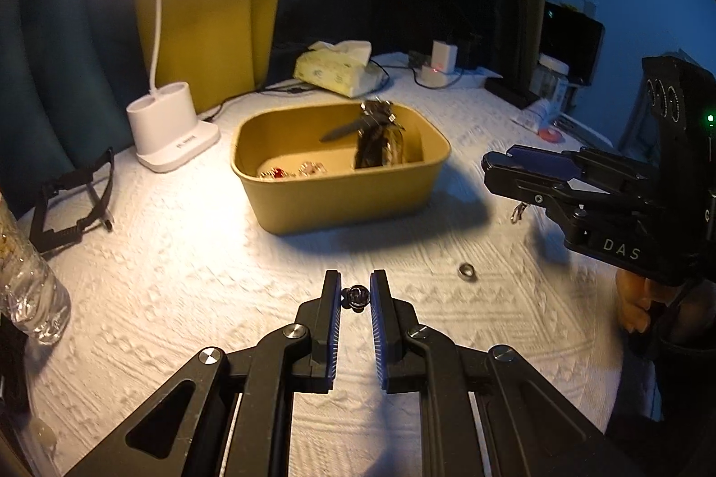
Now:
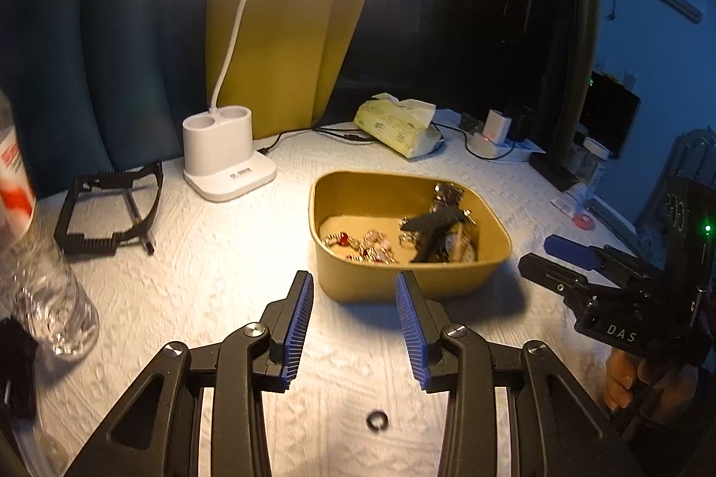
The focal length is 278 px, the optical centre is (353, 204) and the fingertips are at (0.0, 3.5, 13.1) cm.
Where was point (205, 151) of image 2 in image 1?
[149, 128]
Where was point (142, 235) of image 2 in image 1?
[102, 216]
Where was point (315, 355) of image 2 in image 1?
[253, 288]
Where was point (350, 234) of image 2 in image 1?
[284, 169]
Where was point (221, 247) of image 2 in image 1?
[169, 208]
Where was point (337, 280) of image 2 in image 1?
[269, 210]
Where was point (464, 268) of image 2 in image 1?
[398, 170]
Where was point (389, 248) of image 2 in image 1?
[326, 175]
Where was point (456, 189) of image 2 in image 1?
[383, 102]
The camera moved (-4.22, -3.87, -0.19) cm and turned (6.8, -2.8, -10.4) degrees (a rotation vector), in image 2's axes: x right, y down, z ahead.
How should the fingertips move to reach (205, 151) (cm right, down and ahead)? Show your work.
In image 1: (149, 128)
Lens distortion: too large to triangulate
Estimated depth ~ 27.7 cm
Right of the camera ~ -16.7 cm
Down from the camera ~ -6.0 cm
From the fingertips = (right, down, depth) - fingertips = (-16.7, -6.0, 27.7) - (0.0, 3.5, 13.1) = (-16.7, -9.5, 14.6) cm
Between the fingers? no
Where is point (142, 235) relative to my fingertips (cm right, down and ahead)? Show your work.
In image 1: (102, 216)
Lens distortion: too large to triangulate
Estimated depth ~ 20.2 cm
Right of the camera ~ -19.6 cm
Down from the camera ~ 2.9 cm
From the fingertips = (right, down, depth) - fingertips = (-19.6, 2.9, 20.2) - (0.0, 3.5, 13.1) = (-19.6, -0.6, 7.1) cm
Between the fingers? no
